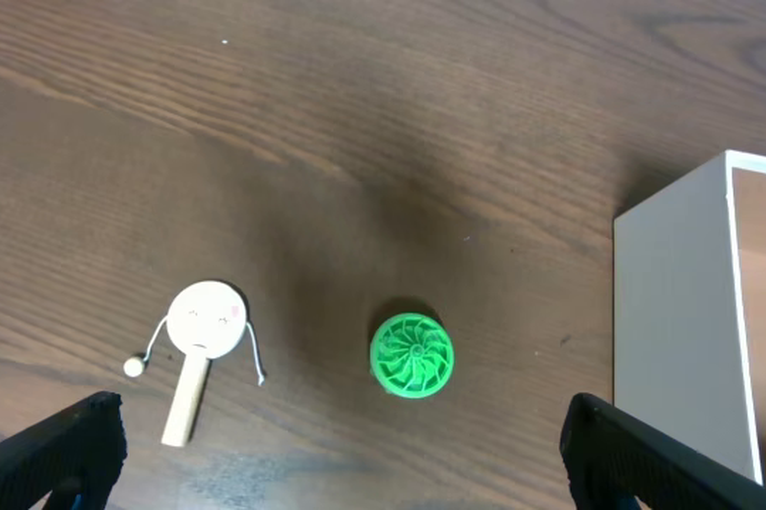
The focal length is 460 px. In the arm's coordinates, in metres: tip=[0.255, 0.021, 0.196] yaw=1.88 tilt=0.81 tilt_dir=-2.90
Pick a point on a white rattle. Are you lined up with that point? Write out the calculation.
White rattle: at (206, 319)
Spot straight below the gripper: (307, 422)
Offset right in the image ≈ -0.067 m
Offset up in the image ≈ 0.062 m
Image right, in the arm's axes = (cos(yaw), sin(yaw)) = (cos(1.88), sin(1.88)) = (-0.304, 0.953)
Image up, in the arm's axes = (-sin(yaw), cos(yaw)) = (-0.953, -0.304)
Move = offset right × image right + offset up × image up = -0.067 × (-0.304, 0.953) + 0.062 × (-0.953, -0.304) = (-0.039, -0.083) m
New position = tip + move = (0.255, 0.021) + (-0.039, -0.083) = (0.216, -0.062) m
Distance to move = √((-0.039)² + (-0.083)²) = 0.092 m
Lined up (within 0.02 m)? 0.092 ≥ 0.02, so no
